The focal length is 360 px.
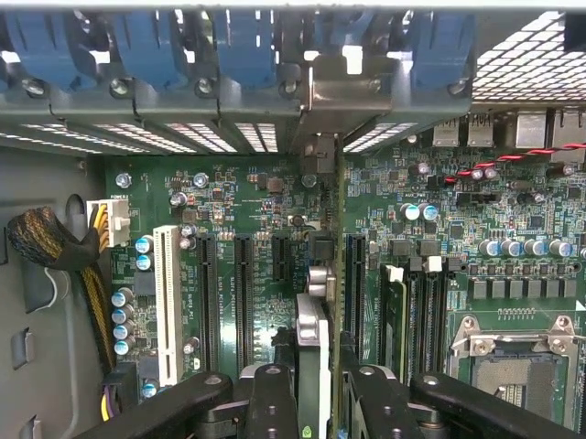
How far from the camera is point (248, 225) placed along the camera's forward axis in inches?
7.82

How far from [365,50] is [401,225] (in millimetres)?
130

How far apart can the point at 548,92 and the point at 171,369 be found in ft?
0.723

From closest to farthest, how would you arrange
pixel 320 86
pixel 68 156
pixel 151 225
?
pixel 320 86
pixel 68 156
pixel 151 225

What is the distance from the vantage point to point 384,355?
20.5 centimetres

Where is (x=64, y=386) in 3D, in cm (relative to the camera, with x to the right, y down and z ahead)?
(-10.8, 7.7, 16.9)

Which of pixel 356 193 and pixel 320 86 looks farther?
pixel 356 193

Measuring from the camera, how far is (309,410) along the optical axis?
0.124m

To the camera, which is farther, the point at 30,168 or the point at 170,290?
the point at 170,290

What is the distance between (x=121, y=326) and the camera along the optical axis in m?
0.195

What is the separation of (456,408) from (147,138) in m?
0.127

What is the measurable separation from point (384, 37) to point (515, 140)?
0.403 ft

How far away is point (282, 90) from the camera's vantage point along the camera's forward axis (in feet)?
0.286

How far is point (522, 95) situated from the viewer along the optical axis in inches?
6.00

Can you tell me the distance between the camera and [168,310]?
191mm

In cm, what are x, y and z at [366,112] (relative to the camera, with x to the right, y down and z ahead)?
(1.9, -2.9, 9.3)

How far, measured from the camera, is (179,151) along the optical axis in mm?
177
